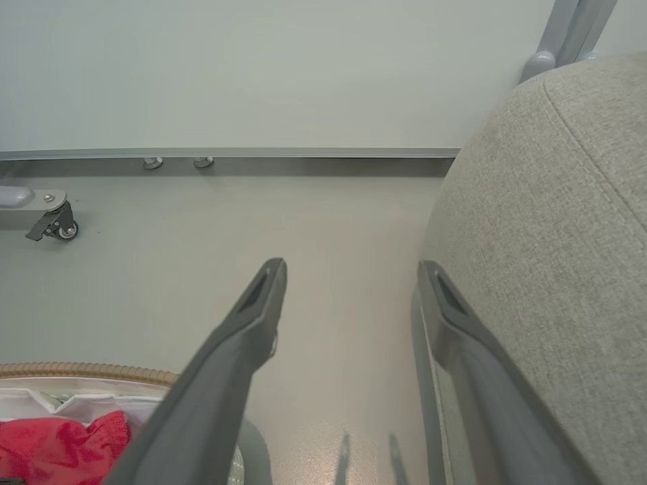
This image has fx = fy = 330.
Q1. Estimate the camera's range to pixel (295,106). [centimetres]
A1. Measured from the camera, pixel (295,106) is 51.3 centimetres away.

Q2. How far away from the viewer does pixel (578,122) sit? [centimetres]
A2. From the viewpoint of this photo, pixel (578,122) is 16.6 centimetres away.

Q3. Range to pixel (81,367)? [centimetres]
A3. Pixel (81,367) lies at roughly 28.7 centimetres from the camera.

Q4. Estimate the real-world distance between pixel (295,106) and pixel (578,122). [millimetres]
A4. Taking depth into account, pixel (295,106) and pixel (578,122) are 417 millimetres apart.

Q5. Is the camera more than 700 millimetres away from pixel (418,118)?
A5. No

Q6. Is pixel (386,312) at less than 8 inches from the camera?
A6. No

